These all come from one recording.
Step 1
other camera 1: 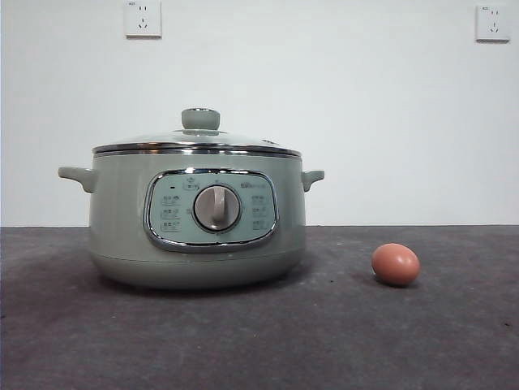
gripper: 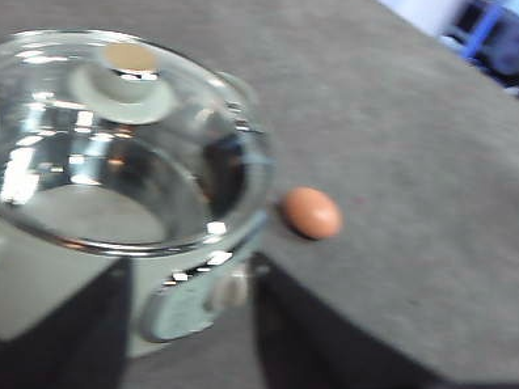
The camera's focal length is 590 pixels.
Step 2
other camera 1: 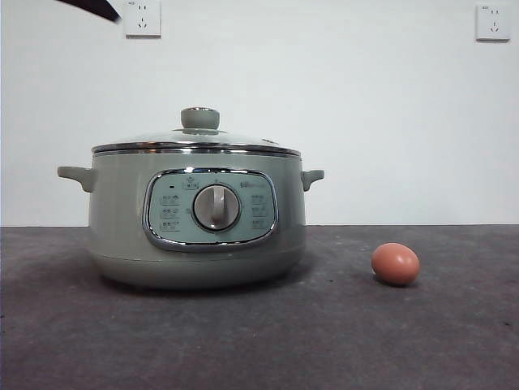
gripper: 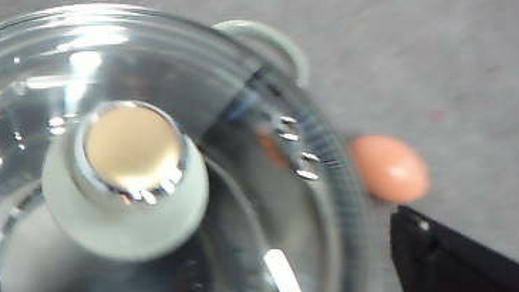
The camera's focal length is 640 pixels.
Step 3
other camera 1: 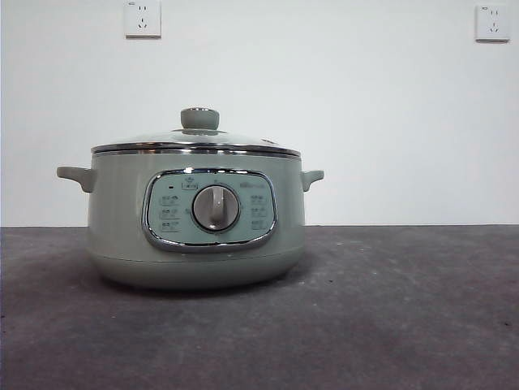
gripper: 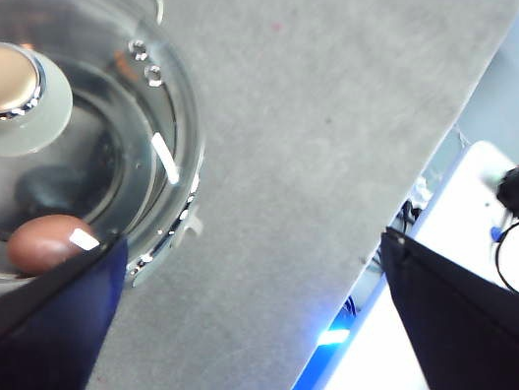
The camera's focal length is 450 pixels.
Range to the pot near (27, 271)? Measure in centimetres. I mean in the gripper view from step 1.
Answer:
34.5 centimetres
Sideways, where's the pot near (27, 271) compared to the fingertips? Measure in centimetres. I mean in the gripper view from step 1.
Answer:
left 9.6 centimetres
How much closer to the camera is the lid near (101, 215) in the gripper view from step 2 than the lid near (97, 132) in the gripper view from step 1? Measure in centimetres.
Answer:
24.6 centimetres
